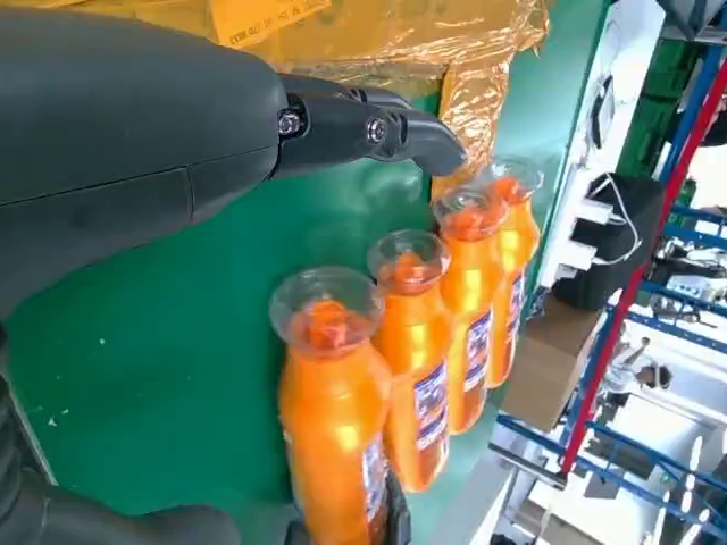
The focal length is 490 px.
is the spot at pixel (292,390) closer than 20 cm to the camera
(A) No (B) Yes
A

Tell me the distance between the spot at pixel (292,390) and the spot at pixel (432,365).
(A) 14.6 cm (B) 24.0 cm (C) 5.4 cm (D) 8.9 cm
A

Distance of the spot at pixel (350,366) from the lens?
(A) 30.1 cm (B) 60.8 cm (C) 42.8 cm (D) 21.2 cm
A

Please tell me whether the spot at pixel (432,365) or the spot at pixel (334,384) is farther from the camera.
(A) the spot at pixel (334,384) (B) the spot at pixel (432,365)
B

Say how far the spot at pixel (176,493) is from the spot at pixel (354,393).
(A) 12.7 cm (B) 27.0 cm
A

Quick one: depth of the spot at pixel (354,393)?
(A) 7.6 cm (B) 15.3 cm (C) 30.6 cm
C

From this vantage point, how far off is the spot at pixel (291,307)?
(A) 14.3 cm (B) 6.9 cm (C) 29.7 cm (D) 3.3 cm
C

